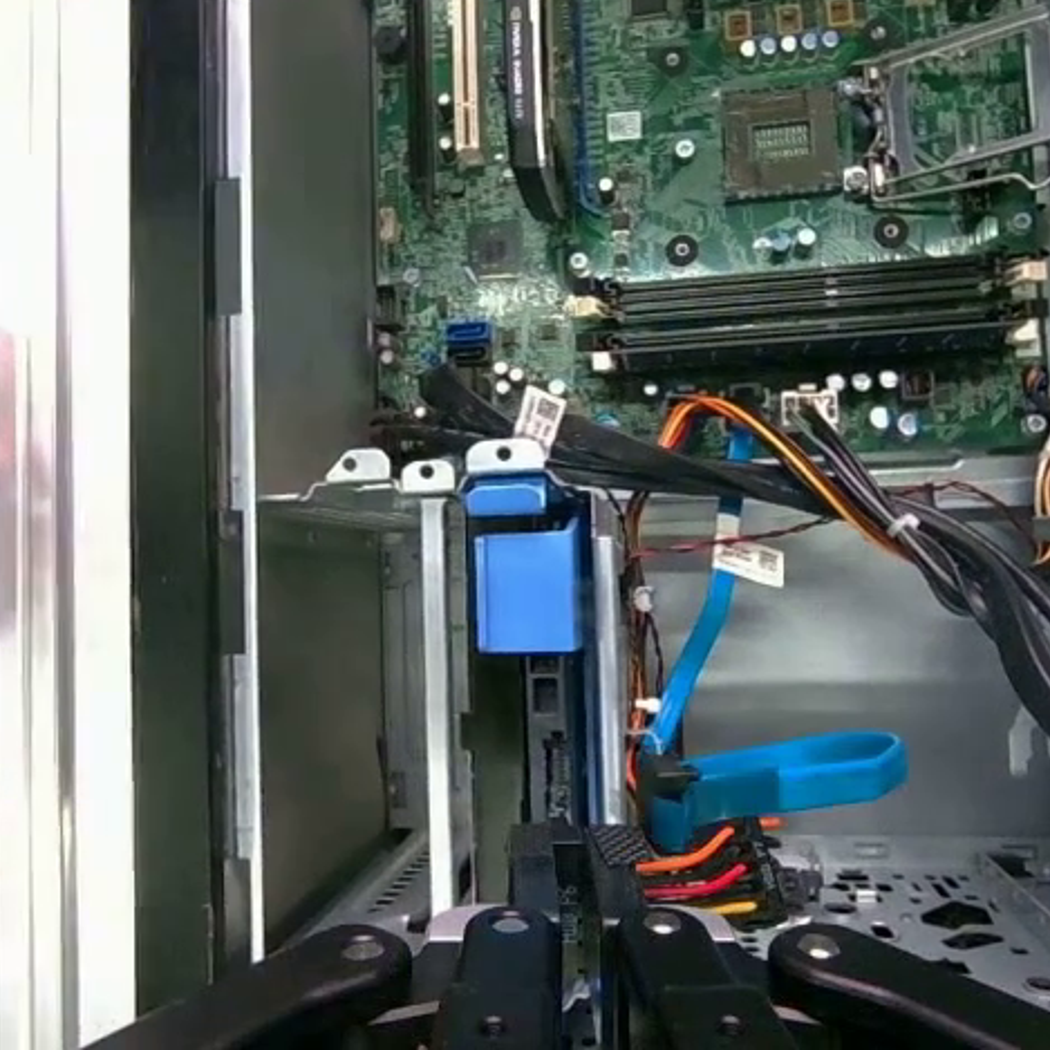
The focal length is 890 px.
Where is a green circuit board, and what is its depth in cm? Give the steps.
Pixel: (666, 86)
Endpoints: (379, 213), (1039, 213)
Span in pixels = 1039 - 379 = 660 px
Real span ≈ 24.6 cm
Depth = focal length × real span / span in pixels = 890 × 24.6 / 660 = 33.2 cm
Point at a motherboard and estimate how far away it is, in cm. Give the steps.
Pixel: (755, 189)
Endpoints: (377, 214), (1039, 214)
Span in pixels = 1039 - 377 = 662 px
Real span ≈ 24.6 cm
Depth = focal length × real span / span in pixels = 890 × 24.6 / 662 = 33.1 cm
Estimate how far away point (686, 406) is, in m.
0.301
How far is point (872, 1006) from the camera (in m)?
0.097
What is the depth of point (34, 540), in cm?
40.1
